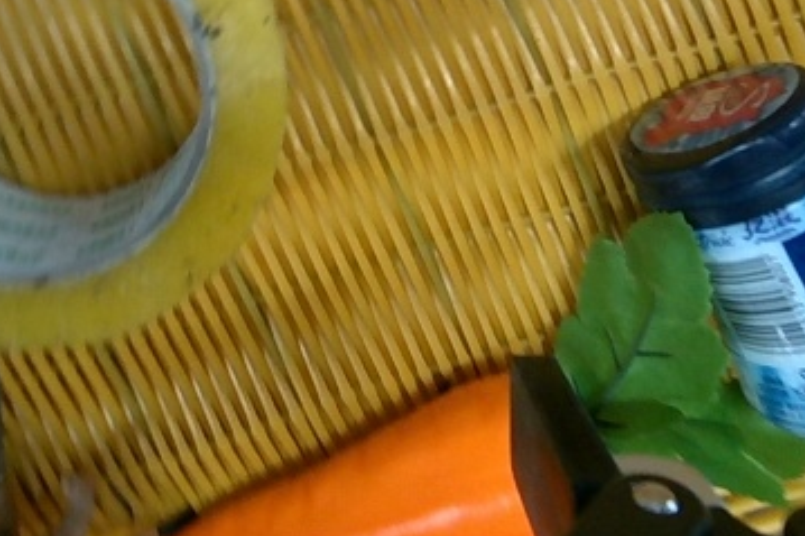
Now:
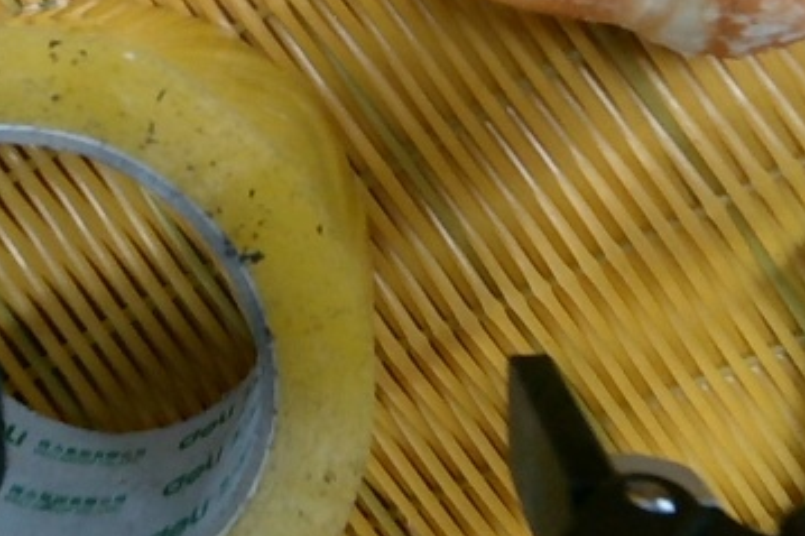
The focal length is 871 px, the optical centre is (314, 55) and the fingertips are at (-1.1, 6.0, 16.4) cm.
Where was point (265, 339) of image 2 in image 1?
[207, 97]
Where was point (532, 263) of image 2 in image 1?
[402, 113]
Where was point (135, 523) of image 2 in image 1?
[69, 240]
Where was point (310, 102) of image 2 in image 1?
out of view
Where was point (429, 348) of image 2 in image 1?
[310, 167]
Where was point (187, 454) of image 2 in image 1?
[109, 210]
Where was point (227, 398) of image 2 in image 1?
[143, 178]
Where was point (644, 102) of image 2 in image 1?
[507, 4]
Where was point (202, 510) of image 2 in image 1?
[129, 229]
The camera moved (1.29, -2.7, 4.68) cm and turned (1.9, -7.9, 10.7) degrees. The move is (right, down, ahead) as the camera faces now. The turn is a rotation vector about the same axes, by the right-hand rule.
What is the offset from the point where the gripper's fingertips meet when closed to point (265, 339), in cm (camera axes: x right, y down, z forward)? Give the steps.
In image 1: (207, 97)
Lens distortion: small
Corrected for the turn = (207, 97) rotated by (-1.9, 7.9, -10.7) degrees = (339, 133)
Parallax in y = 133 - 339 = -206 px
Pixels from centre = 133 - 55 = 78 px
Depth = (focal length * move down - pixels from centre * move ahead) / parallax = (871 * (-2.7) - 78 * 4.68) / (-206) = (-2351.7 - 365.04) / (-206) = -2716.74 / (-206) = 13.2 cm
Right of the camera = (x - centre x) * depth / focal length = (265 - 314) * 13.2 / 871 = -0.7 cm
Down from the camera = (y - centre y) * depth / focal length = (339 - 55) * 13.2 / 871 = 4.3 cm
From the fingertips = (right, down, depth) - fingertips = (-0.7, 4.3, 13.2) - (-1.1, 6.0, 16.4) = (0.4, -1.7, -3.2) cm
Between the fingers? no
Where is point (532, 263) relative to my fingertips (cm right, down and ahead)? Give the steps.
In image 1: (402, 113)
Lens distortion: small
Corrected for the turn = (402, 113) rotated by (-1.9, 7.9, -10.7) degrees = (538, 115)
Parallax in y = 115 - 263 = -148 px
Pixels from centre = 115 - 55 = 60 px
Depth = (focal length * move down - pixels from centre * move ahead) / parallax = (871 * (-2.7) - 60 * 4.68) / (-148) = (-2351.7 - 280.8) / (-148) = -2632.5 / (-148) = 17.8 cm
Right of the camera = (x - centre x) * depth / focal length = (532 - 314) * 17.8 / 871 = 4.5 cm
Down from the camera = (y - centre y) * depth / focal length = (263 - 55) * 17.8 / 871 = 4.3 cm
From the fingertips = (right, down, depth) - fingertips = (4.5, 4.3, 17.8) - (-1.1, 6.0, 16.4) = (5.6, -1.7, 1.4) cm
Between the fingers? no
